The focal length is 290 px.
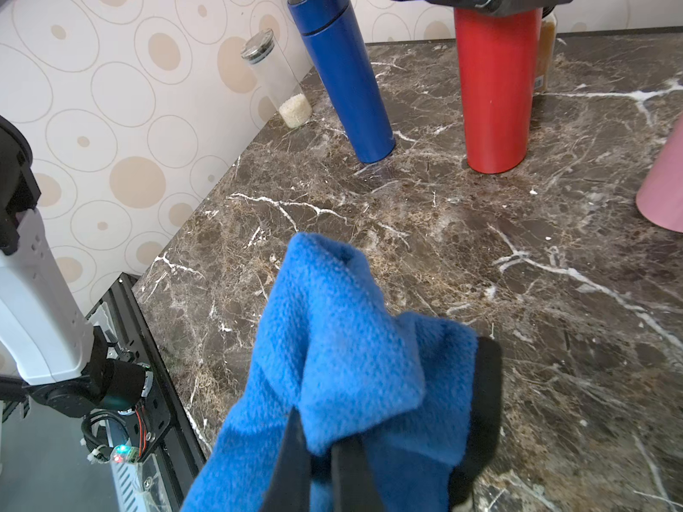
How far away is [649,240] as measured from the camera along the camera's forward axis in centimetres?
27.4

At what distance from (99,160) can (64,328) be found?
37.6 centimetres

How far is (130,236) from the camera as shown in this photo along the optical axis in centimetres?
61.3

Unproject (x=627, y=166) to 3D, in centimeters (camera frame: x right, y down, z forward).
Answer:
(28.8, -8.5, 31.0)

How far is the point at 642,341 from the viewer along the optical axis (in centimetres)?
24.5

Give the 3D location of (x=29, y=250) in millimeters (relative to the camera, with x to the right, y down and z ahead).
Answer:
(-298, -5, 252)

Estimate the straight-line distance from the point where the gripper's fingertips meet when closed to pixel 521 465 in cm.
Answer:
23.1

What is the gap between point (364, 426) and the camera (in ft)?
0.234

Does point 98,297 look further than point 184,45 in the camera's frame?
Yes

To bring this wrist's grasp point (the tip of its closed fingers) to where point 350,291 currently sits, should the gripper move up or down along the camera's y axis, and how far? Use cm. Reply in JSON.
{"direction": "up", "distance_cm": 4.1}

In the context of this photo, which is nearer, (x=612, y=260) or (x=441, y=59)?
(x=612, y=260)

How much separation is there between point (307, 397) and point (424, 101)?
504mm

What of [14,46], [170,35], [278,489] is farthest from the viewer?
[170,35]

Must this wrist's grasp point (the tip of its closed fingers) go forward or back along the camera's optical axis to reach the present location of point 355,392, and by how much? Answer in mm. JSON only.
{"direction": "back", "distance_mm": 26}

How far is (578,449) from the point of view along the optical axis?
0.231 metres

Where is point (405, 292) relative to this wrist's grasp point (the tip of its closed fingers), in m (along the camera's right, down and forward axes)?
(0.080, -0.011, 0.247)

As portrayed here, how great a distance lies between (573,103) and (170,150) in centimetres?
70.4

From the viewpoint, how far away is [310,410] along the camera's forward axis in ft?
0.238

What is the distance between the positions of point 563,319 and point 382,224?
0.699 ft

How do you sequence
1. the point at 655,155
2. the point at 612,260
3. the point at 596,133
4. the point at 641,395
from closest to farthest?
the point at 641,395 → the point at 612,260 → the point at 655,155 → the point at 596,133

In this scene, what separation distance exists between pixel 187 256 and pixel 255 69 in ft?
1.163

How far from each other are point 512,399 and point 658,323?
12.4 centimetres

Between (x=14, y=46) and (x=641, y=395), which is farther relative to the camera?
(x=14, y=46)

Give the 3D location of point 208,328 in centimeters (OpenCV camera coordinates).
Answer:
(-21.2, 10.8, 44.3)

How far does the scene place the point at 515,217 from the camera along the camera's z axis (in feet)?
1.085

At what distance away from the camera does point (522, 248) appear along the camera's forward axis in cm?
31.3

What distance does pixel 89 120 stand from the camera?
1.629 feet
